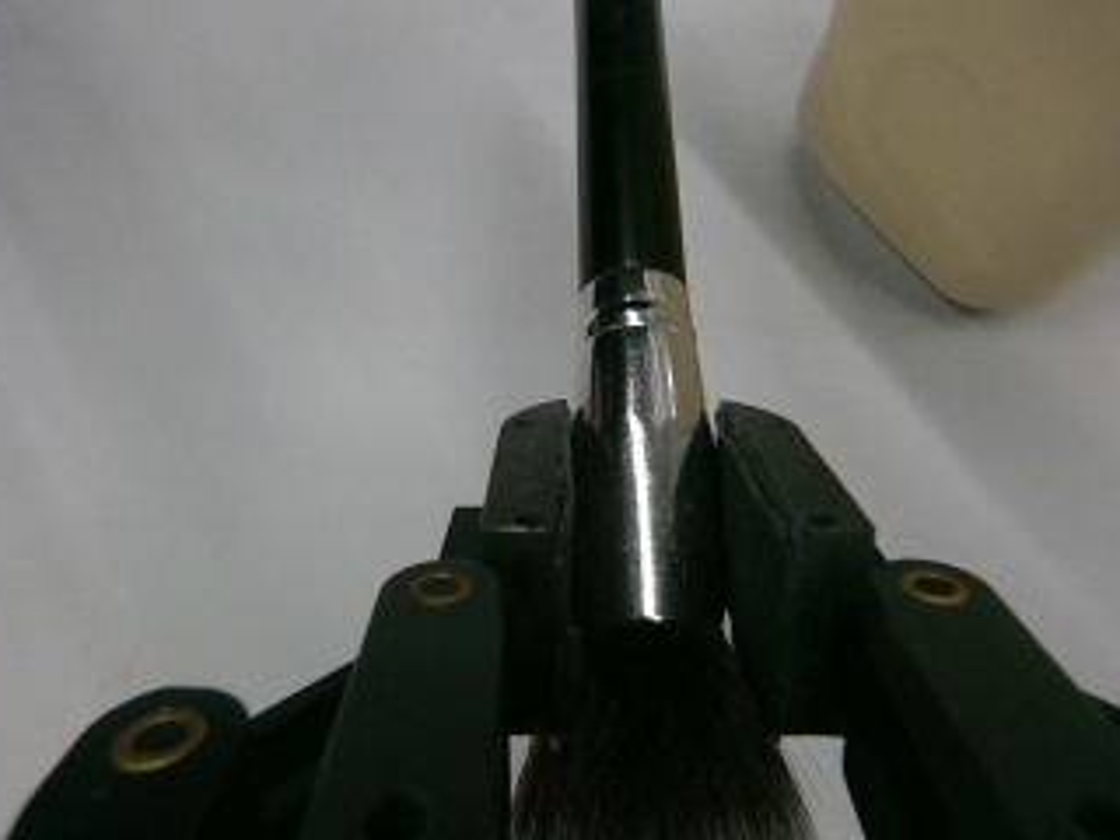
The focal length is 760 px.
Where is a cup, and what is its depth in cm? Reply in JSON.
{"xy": [1020, 124], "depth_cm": 13.7}
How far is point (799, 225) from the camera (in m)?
0.20
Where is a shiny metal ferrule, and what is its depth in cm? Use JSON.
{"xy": [645, 561], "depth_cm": 8.1}
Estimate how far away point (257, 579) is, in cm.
16.4
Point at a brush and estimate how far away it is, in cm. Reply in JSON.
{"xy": [659, 764], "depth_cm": 7.0}
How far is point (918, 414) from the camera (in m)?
0.18
